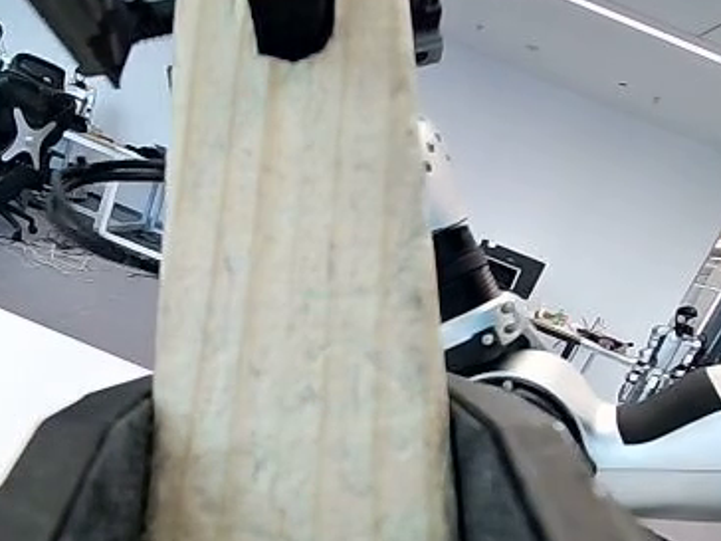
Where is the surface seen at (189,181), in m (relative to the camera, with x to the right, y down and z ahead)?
(-0.026, -0.013, 0.090)

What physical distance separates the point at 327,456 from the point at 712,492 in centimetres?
27.8

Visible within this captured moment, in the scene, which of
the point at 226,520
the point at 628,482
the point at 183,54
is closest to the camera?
the point at 226,520

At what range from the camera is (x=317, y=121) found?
93mm

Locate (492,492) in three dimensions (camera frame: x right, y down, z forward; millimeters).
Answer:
(15, 25, 68)

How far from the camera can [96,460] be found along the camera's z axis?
62 mm

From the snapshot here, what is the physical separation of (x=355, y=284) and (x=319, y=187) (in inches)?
0.63

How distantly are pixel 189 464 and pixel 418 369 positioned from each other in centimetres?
3.3

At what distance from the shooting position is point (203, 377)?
8.0cm

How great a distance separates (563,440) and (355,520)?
0.087 ft

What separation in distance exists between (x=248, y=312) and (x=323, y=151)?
2.7 cm

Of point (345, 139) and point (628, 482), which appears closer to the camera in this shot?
point (345, 139)

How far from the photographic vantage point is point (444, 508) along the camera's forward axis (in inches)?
2.94

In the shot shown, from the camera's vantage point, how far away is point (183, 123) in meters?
0.093

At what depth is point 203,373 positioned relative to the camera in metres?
0.080

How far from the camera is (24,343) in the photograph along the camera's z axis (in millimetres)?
604

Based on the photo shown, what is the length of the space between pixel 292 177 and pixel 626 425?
0.269 m

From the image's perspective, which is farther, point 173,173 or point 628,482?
point 628,482

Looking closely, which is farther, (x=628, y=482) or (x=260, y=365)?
(x=628, y=482)

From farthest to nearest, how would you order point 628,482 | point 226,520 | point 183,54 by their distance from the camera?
1. point 628,482
2. point 183,54
3. point 226,520

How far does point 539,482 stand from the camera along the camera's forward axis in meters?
0.064

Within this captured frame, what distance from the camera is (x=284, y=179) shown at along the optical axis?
0.295 ft

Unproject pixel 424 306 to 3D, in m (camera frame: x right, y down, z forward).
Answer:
(0.009, 0.005, 0.084)
